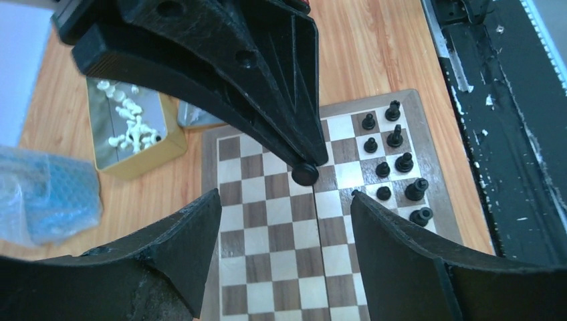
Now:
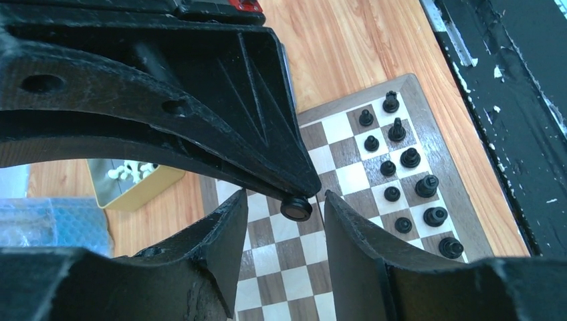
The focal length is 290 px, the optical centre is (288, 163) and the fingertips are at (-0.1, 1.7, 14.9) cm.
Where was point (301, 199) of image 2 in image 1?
[311, 166]
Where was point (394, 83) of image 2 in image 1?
[397, 95]
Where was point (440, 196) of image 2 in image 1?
[427, 201]
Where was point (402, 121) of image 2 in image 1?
[401, 129]
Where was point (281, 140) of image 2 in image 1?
[304, 112]
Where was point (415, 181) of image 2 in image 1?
[406, 185]
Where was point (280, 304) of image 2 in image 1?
[265, 283]
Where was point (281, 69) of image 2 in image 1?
[315, 55]
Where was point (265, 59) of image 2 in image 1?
[303, 44]
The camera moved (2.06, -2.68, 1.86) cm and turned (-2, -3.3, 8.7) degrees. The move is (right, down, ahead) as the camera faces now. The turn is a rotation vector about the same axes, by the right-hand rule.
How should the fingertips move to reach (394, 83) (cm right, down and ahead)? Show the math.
In image 1: (397, 95)
Lens distortion: small
Without the rotation = (397, 95) rotated by (2, 3.3, -8.7) degrees = (405, 65)
Parallax in y = 65 - 83 = -18 px
Pixels from centre = 65 - 163 = -98 px
Depth = (focal length * move down - pixels from centre * move ahead) / parallax = (290 * (-2.68) - (-98) * 1.86) / (-18) = (-777.2 - (-182.28)) / (-18) = -594.92 / (-18) = 33.1 cm
Right of the camera = (x - centre x) * depth / focal length = (394 - 288) * 33.1 / 290 = 12.1 cm
Down from the camera = (y - centre y) * depth / focal length = (83 - 163) * 33.1 / 290 = -9.1 cm
Offset = (right, down, depth) - fingertips = (12.1, -9.1, 33.1) - (-0.1, 1.7, 14.9) = (12.2, -10.8, 18.2) cm
Between the fingers? no
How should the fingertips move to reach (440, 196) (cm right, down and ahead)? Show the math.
In image 1: (427, 201)
Lens distortion: small
Without the rotation = (427, 201) rotated by (2, 3.3, -8.7) degrees = (451, 168)
Parallax in y = 168 - 196 = -28 px
Pixels from centre = 168 - 163 = 5 px
Depth = (focal length * move down - pixels from centre * move ahead) / parallax = (290 * (-2.68) - 5 * 1.86) / (-28) = (-777.2 - 9.3) / (-28) = -786.5 / (-28) = 28.1 cm
Right of the camera: about 14.9 cm
Down from the camera: about 3.2 cm
Offset = (right, down, depth) - fingertips = (14.9, 3.2, 28.1) - (-0.1, 1.7, 14.9) = (15.0, 1.5, 13.2) cm
Between the fingers? no
